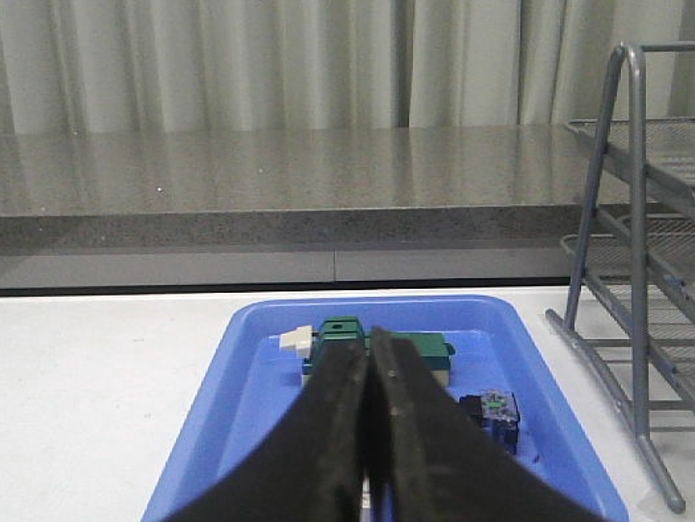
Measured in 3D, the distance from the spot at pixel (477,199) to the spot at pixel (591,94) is 625 millimetres.
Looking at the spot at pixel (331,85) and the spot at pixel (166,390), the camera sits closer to the spot at pixel (166,390).
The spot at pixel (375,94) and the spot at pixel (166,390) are 799 millimetres apart.
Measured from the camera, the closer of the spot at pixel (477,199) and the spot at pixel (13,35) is the spot at pixel (477,199).
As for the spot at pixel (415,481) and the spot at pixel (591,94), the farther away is the spot at pixel (591,94).
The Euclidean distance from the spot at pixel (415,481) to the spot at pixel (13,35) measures 1340 millimetres.
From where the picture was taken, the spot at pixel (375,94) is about 1200 millimetres away.
